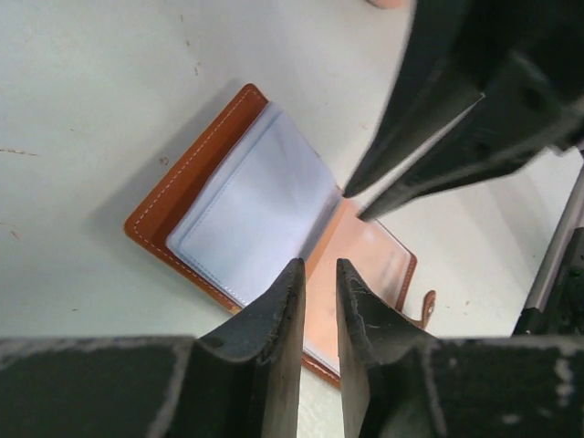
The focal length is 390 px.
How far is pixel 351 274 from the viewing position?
122 millimetres

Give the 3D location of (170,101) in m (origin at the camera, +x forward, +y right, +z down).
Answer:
(0.200, -0.060, -0.058)

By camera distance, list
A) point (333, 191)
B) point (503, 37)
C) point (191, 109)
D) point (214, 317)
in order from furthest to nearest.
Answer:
point (333, 191) > point (191, 109) > point (214, 317) > point (503, 37)

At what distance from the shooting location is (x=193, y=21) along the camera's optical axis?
220 mm

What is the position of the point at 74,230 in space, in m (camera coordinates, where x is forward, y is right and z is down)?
(0.163, -0.086, 0.005)

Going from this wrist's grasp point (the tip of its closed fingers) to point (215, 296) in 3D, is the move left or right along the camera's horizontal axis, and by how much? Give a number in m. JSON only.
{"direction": "left", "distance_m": 0.044}

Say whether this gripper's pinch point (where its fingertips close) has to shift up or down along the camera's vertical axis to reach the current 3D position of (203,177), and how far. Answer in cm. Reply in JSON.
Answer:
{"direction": "up", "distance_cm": 3.7}

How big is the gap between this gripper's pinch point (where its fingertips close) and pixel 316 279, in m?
0.066

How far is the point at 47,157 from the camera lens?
165mm

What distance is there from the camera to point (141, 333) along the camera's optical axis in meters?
0.166

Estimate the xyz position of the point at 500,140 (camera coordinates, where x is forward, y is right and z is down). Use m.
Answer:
(0.117, 0.065, -0.024)

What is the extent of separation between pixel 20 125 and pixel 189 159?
6.4 cm

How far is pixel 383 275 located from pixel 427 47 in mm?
155

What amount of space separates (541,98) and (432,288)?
195 mm

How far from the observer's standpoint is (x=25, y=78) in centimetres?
16.8

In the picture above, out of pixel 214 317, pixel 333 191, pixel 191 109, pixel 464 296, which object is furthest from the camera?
pixel 464 296

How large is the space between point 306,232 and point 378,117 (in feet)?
0.401

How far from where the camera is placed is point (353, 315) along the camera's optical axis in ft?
0.294

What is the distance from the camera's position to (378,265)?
0.247m

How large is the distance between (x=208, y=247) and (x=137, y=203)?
38 millimetres

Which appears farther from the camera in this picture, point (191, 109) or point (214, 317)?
point (191, 109)

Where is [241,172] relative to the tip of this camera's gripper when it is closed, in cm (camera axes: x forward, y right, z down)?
(4.0, -3.4, -4.1)

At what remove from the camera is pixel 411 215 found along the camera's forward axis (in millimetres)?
279

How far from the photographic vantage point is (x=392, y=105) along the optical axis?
0.150m

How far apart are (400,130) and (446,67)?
3.3cm

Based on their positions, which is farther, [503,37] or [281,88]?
[281,88]

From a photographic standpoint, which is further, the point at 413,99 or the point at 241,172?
the point at 241,172
